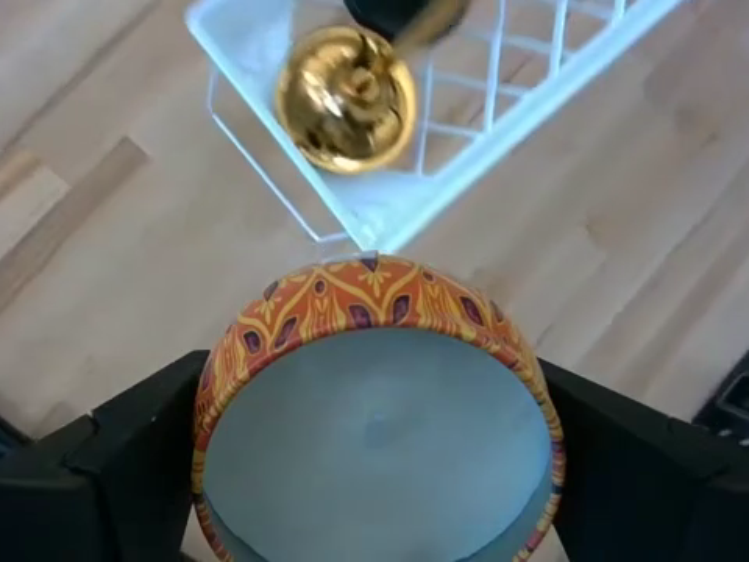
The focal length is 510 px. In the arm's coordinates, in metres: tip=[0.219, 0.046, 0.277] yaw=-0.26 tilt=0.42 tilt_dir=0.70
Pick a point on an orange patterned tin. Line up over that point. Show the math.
Orange patterned tin: at (370, 409)
Going straight down, the gripper lands at: (363, 374)
Gap right in the image ≈ -0.007 m
Gap up in the image ≈ -0.002 m
Image right, in the arm's axes = (cos(yaw), sin(yaw)) = (cos(-0.26), sin(-0.26)) = (0.966, -0.257)
Image up, in the arm's axes = (-sin(yaw), cos(yaw)) = (0.257, 0.966)
Move = gap right * image right + gap up * image up = -0.007 * (0.966, -0.257) + (-0.002) * (0.257, 0.966) = (-0.007, 0.000) m
Target = tip + move = (0.219, 0.046) + (-0.007, 0.000) = (0.212, 0.046) m
Length of the move = sqrt((-0.007)^2 + 0.000^2) = 0.007 m
Lined up before moving (within 0.02 m)? 0.007 < 0.02, so yes
